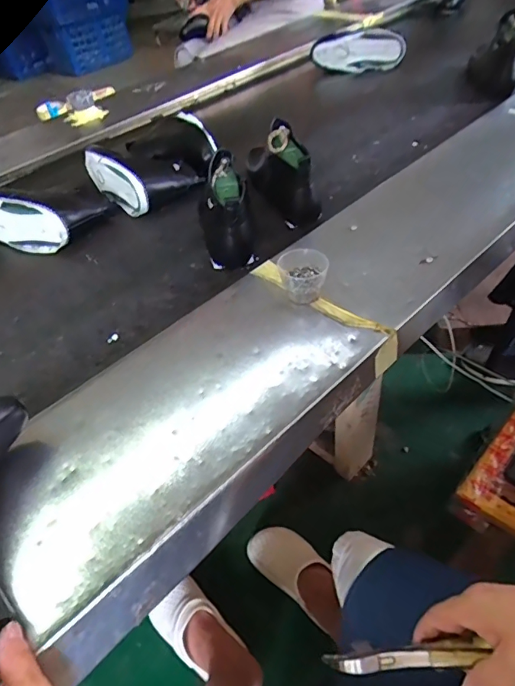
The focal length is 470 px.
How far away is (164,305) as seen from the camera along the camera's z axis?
0.695 m

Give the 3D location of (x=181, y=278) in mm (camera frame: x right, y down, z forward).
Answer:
(-122, -103, 745)

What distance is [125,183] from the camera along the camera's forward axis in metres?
0.854

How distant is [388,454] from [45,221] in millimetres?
984

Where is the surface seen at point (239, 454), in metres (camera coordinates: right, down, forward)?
(-0.018, 0.112, 0.467)

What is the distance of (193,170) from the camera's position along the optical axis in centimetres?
89.8

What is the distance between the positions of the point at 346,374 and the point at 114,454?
26.5 centimetres

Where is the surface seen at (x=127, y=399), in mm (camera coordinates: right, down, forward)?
(-147, 64, 530)

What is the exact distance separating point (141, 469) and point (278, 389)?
6.60 inches

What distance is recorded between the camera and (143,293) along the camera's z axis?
71.8cm

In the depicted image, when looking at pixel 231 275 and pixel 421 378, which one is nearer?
pixel 231 275

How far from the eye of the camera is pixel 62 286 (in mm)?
757

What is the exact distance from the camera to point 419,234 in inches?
26.49

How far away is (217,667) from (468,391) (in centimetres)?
88.0

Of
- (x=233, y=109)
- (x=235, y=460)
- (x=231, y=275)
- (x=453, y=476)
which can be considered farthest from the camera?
(x=233, y=109)

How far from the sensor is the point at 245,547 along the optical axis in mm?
1086

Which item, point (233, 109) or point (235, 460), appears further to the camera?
point (233, 109)

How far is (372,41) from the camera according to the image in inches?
48.66

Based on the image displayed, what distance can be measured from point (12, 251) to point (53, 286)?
0.188 metres

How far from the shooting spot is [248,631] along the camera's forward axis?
1002 mm

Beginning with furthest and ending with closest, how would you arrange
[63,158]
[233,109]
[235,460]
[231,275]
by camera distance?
[233,109] > [63,158] > [231,275] > [235,460]

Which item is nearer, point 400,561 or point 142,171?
point 400,561

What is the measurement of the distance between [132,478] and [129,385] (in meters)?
0.116
